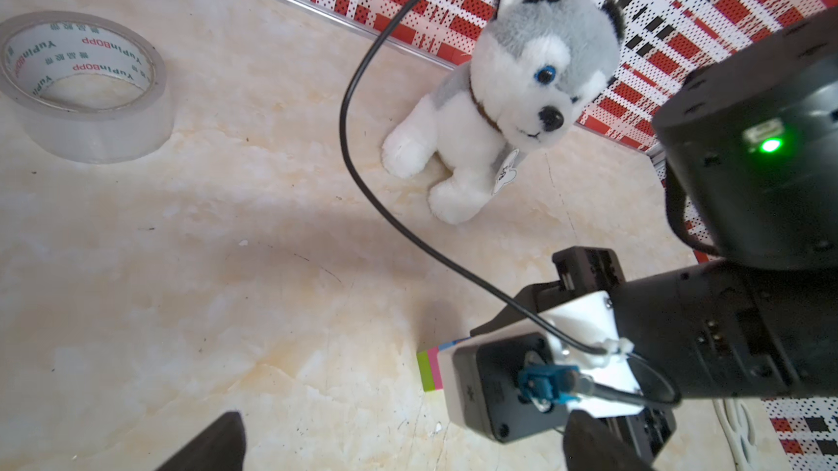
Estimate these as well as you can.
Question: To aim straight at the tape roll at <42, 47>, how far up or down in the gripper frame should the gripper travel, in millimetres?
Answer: Up 97 mm

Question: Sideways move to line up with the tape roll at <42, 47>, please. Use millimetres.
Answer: Left 261 mm

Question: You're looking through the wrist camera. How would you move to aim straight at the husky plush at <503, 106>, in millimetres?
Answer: Right 84 mm, up 57 mm

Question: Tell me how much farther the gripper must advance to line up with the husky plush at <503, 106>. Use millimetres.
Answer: 231 mm

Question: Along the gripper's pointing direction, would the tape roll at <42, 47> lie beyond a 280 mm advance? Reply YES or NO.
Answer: NO

